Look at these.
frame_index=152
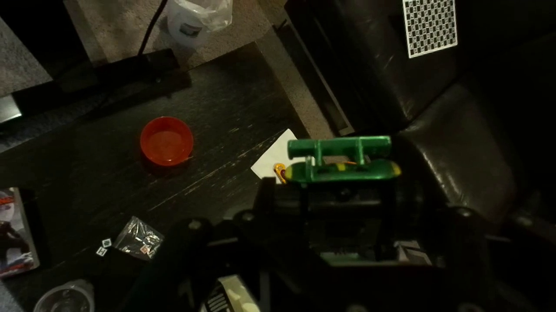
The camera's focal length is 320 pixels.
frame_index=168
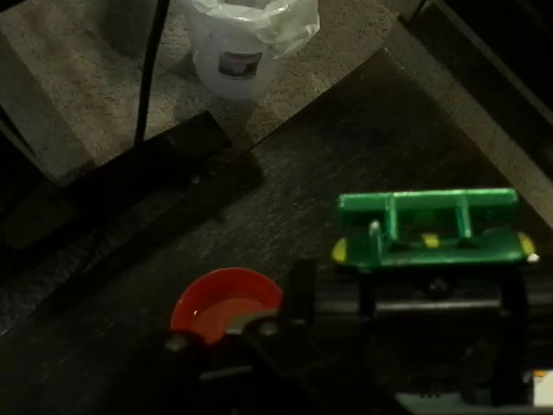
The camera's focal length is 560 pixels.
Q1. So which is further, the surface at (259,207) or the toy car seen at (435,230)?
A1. surface at (259,207)

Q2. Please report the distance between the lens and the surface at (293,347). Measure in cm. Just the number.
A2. 11.3

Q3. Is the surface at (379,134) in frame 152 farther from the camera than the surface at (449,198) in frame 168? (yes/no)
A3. yes

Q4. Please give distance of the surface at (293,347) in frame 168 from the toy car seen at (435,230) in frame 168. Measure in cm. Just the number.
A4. 5.8

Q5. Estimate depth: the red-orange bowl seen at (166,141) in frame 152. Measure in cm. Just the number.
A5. 81.3

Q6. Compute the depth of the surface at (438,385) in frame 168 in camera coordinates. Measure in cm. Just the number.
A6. 14.5

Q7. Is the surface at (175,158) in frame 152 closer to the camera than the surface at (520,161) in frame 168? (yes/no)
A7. yes

